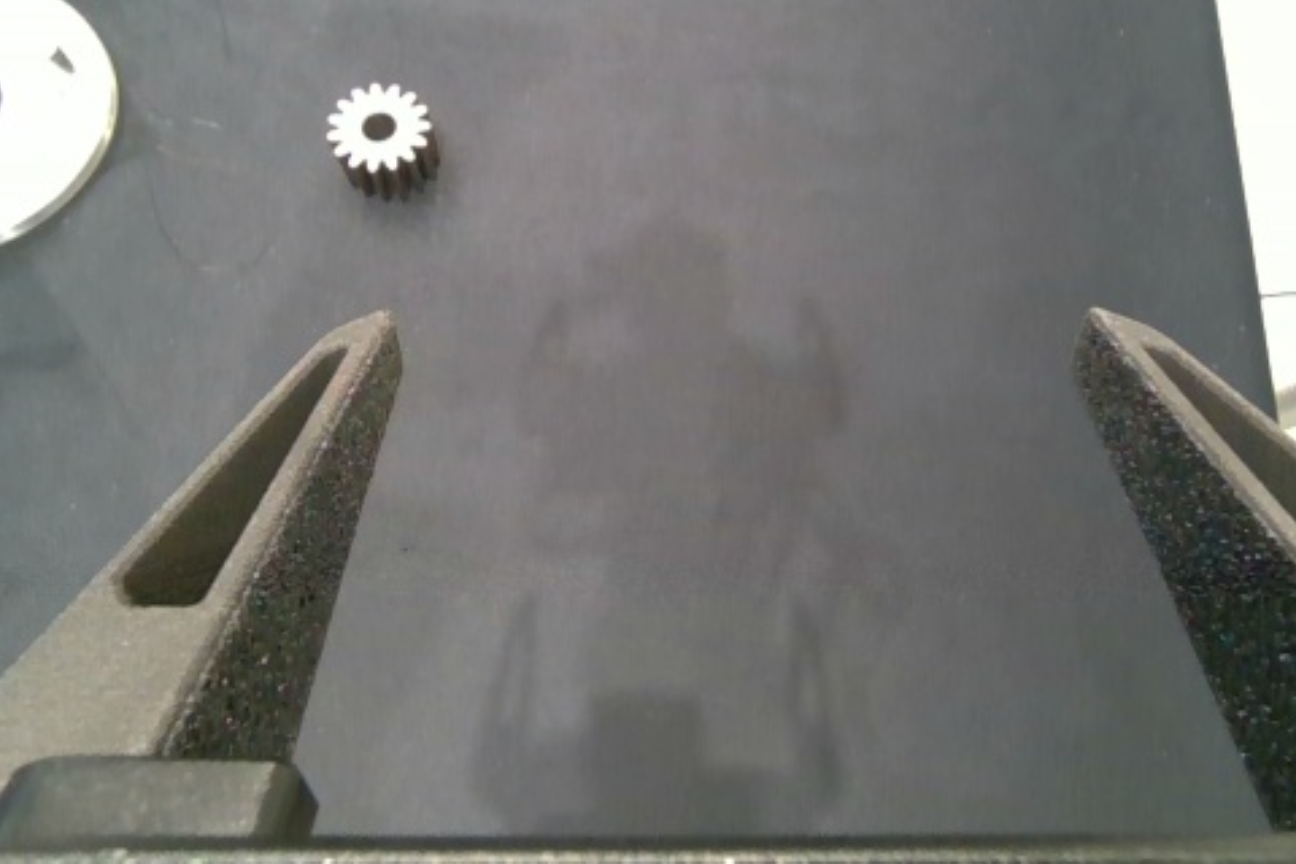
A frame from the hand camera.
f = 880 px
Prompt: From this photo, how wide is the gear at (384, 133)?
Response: 0.041 m

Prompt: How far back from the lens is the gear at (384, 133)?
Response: 0.374 m

